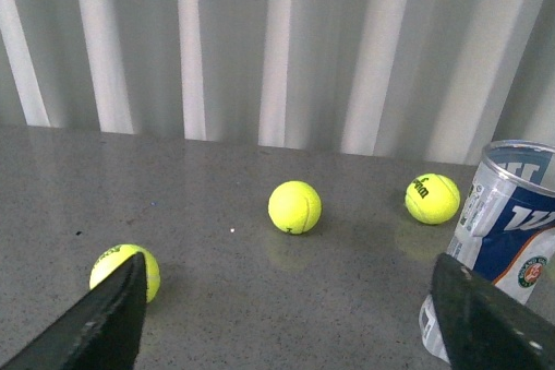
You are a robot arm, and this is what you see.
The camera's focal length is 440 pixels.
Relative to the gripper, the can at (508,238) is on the right.
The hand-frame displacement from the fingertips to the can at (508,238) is 185 mm to the right, 127 mm down and 176 mm forward.
